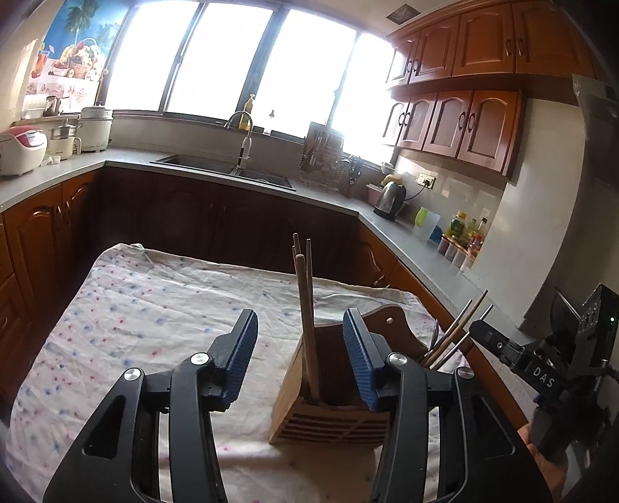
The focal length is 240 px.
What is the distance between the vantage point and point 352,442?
202 mm

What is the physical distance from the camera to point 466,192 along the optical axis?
1.098 m

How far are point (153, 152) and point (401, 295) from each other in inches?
64.96

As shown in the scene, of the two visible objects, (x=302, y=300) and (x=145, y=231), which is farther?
(x=145, y=231)

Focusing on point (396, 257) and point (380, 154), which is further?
point (380, 154)

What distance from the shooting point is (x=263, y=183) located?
1162 millimetres

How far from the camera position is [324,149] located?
1.424 m

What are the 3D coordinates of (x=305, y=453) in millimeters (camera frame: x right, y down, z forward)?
(8, 229, 203)

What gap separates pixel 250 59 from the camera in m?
1.354

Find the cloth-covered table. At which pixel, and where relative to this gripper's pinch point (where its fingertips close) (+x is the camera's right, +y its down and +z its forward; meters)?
(135, 310), offset (-0.259, 0.055, 0.180)

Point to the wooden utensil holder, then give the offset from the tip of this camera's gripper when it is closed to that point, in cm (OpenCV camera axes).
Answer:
(329, 402), offset (2.7, 9.3, 4.5)

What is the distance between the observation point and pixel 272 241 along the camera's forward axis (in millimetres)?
1244

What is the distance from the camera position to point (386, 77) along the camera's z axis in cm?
136.1

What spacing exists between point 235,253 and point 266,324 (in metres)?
0.916

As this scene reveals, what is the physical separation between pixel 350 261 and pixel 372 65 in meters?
1.669

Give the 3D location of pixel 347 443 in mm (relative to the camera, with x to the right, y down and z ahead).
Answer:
(56, 215, 204)

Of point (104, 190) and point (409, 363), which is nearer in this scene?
point (409, 363)

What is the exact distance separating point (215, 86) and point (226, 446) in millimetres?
2007

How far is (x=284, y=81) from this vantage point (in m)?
1.477
